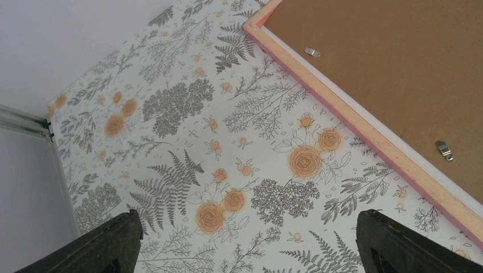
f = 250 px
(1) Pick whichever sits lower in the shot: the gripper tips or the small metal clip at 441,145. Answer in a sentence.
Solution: The gripper tips are lower in the shot.
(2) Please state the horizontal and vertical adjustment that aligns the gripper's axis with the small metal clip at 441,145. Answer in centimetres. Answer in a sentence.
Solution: The in-plane displacement from the gripper axis to the small metal clip at 441,145 amounts to 21.9 cm to the right and 5.4 cm down.
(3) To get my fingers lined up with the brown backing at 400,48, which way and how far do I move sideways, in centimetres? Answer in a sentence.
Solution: Centering the tool tip on the brown backing at 400,48 calls for a sideways translation of 19.9 cm to the right.
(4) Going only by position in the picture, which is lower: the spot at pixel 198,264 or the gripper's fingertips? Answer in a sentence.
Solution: In the picture, the spot at pixel 198,264 appears lower than the gripper's fingertips.
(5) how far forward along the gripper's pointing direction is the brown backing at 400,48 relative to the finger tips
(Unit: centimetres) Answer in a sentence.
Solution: Measured along the approach axis, the fingertips are short of the brown backing at 400,48 by 26.6 cm.
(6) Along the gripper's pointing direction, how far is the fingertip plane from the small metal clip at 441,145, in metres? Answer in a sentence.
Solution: In the pointing direction, the distance still to close between the jaws and the small metal clip at 441,145 is 0.175 m.
